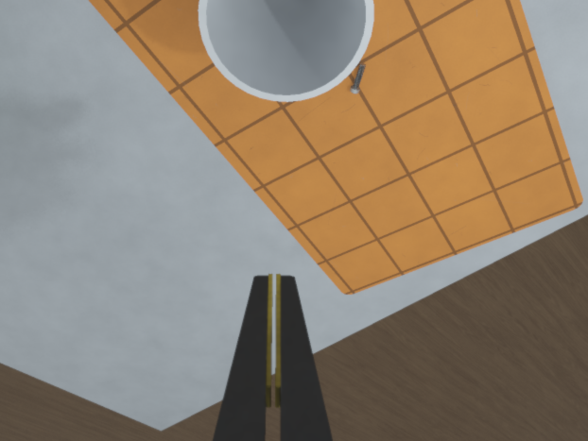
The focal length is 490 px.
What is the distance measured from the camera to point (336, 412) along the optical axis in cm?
203.3

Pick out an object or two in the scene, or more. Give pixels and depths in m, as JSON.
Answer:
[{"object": "cup", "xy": [285, 24], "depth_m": 0.252}, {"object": "bolt", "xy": [357, 79], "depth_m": 0.311}]

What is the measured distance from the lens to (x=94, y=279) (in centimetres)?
44.4

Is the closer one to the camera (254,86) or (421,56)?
(254,86)

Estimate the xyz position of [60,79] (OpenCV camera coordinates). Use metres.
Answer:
(-0.151, -0.091, 0.314)

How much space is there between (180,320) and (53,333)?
13.5 centimetres

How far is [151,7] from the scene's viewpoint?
28.3cm

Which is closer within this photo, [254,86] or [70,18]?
[254,86]

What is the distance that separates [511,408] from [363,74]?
2071 millimetres

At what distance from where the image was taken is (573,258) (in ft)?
4.695

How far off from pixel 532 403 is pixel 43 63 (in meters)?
2.171

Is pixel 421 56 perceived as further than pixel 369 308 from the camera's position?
No

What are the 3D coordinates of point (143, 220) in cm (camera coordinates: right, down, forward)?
(-12.2, 0.0, 39.7)

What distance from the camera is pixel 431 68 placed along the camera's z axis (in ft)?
1.022

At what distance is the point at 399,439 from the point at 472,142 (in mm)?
2139

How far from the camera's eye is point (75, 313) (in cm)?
47.7

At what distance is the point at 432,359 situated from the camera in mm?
1775

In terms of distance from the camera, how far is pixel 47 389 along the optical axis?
6.263ft
